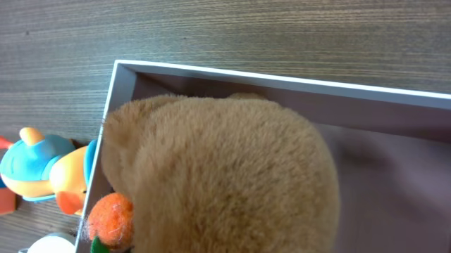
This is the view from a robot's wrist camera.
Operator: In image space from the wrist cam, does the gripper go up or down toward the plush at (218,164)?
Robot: Up from the camera's view.
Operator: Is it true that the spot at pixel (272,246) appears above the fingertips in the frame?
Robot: No.
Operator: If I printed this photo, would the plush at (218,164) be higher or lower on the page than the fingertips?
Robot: In the photo, the plush at (218,164) appears higher than the fingertips.
